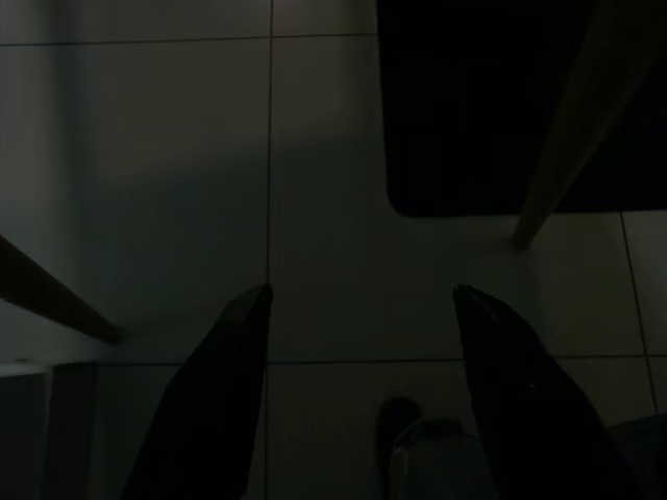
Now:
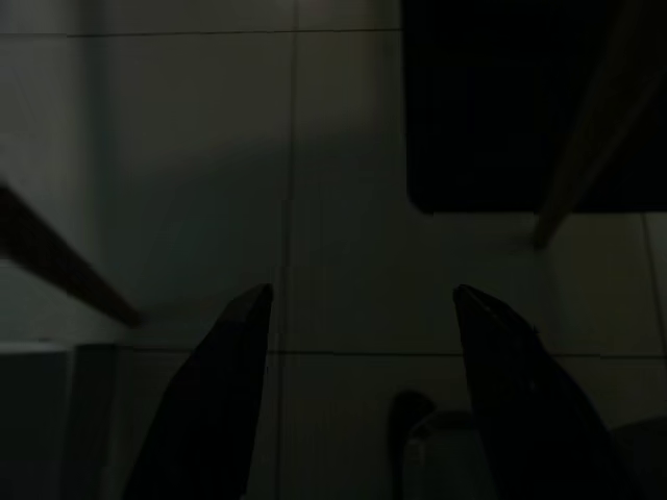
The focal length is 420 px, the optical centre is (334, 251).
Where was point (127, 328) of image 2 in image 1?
[108, 345]
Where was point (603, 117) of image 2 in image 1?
[578, 123]
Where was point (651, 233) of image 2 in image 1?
[630, 232]
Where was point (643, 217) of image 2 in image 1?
[621, 215]
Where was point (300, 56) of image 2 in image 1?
[277, 62]
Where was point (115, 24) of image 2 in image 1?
[85, 32]
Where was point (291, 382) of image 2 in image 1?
[277, 394]
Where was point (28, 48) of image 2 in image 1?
out of view
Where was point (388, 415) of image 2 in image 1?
[376, 423]
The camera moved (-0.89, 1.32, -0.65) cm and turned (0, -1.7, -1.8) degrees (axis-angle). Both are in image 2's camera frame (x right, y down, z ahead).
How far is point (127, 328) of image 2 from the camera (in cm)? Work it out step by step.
Match in image 1: (108, 345)
Lens distortion: small
With the camera's turn undone = (108, 345) rotated by (0, 1.7, 1.8) degrees = (121, 337)
Shift in y = 337 − 328 = 9 px, too small to triangulate
Depth by eye ≈ 71.8 cm
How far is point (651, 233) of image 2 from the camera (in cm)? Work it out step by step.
Match in image 1: (630, 232)
Lens distortion: small
With the camera's turn undone = (630, 232) rotated by (0, 1.7, 1.8) degrees = (650, 241)
Shift in y = 241 − 233 = 8 px, too small to triangulate
Depth by eye ≈ 71.7 cm
